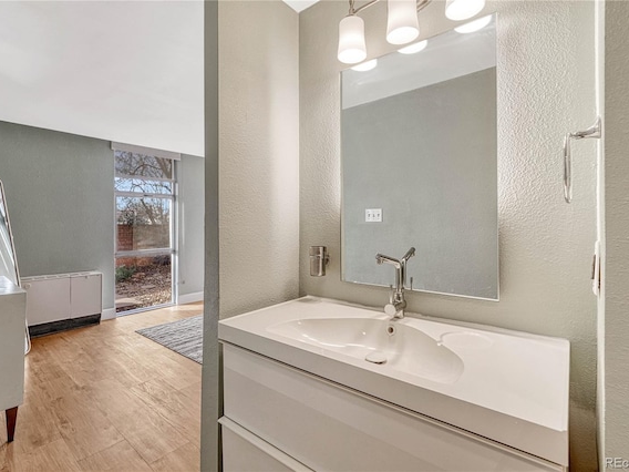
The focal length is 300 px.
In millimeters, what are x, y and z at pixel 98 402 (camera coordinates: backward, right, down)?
(-2263, -1576, 1217)

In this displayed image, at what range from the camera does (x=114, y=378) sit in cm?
264

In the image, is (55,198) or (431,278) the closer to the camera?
(431,278)

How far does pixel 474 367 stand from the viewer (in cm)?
77

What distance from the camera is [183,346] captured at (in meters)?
3.32

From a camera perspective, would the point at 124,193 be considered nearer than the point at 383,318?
No

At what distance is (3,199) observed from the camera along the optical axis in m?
3.22

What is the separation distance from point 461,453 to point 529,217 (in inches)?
29.4

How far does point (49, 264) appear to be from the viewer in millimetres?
3873

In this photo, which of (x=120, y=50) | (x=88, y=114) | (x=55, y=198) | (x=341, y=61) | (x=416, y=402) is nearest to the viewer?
(x=416, y=402)

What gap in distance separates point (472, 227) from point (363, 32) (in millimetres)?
940

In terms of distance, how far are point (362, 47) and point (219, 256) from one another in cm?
104

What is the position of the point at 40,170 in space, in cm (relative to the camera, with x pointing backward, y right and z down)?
(-378, -332, -80)

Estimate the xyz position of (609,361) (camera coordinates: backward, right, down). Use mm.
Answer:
(-415, 414, 176)

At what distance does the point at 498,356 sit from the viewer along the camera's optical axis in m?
0.83

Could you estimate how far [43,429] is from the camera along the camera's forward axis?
77.4 inches

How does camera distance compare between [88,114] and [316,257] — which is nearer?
[316,257]

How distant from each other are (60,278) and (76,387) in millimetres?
1946

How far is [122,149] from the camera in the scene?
4416 millimetres

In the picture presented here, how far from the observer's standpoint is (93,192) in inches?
165

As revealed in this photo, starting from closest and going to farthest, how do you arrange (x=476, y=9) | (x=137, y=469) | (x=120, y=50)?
(x=476, y=9) → (x=137, y=469) → (x=120, y=50)

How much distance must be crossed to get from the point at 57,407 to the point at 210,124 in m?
2.38

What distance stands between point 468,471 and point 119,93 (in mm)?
3368
